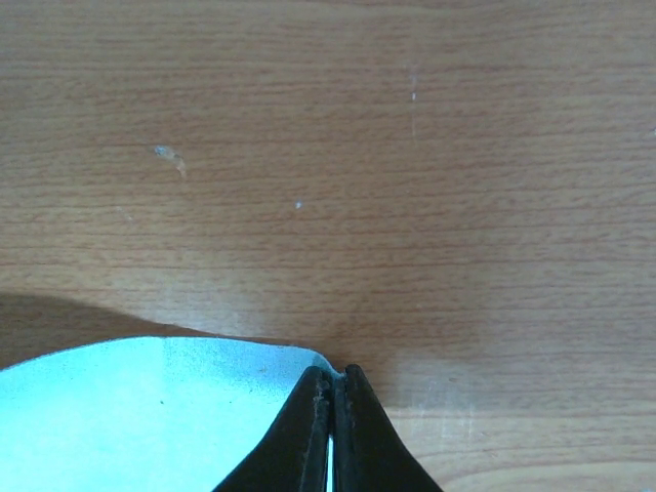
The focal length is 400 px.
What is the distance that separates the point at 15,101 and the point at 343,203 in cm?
7.5

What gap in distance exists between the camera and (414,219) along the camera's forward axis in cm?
8.7

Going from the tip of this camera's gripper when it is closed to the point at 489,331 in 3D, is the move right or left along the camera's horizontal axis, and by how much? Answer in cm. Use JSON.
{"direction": "right", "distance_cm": 3.5}

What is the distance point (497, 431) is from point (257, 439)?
0.06 metres

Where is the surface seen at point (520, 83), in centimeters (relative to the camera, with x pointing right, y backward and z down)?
(3.8, -7.9, -3.2)

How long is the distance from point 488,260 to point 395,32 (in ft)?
0.17

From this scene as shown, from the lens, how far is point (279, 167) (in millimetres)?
86

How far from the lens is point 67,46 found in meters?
0.08

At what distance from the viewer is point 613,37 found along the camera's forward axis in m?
0.08

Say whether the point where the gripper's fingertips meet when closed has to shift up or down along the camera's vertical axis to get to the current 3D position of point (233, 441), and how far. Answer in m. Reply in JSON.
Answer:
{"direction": "down", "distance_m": 0.018}

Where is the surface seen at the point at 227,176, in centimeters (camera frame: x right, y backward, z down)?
(-2.2, -8.8, -1.5)

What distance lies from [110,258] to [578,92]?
108 millimetres

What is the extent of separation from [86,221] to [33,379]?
4.6 cm

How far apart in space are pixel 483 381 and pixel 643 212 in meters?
0.05

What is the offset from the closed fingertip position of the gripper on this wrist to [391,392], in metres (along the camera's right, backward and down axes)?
(0.014, -0.001, 0.003)

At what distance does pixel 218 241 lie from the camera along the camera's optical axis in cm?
9.1

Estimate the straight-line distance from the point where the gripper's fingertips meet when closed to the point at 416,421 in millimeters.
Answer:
23

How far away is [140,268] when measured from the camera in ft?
0.31

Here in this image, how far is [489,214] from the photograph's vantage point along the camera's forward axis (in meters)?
0.09

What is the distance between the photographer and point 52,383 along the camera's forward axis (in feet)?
0.33

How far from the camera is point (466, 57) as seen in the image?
7.9cm

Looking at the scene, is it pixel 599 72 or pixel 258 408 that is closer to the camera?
pixel 599 72

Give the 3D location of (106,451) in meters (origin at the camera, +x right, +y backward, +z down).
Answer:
(-0.059, -0.105, 0.055)
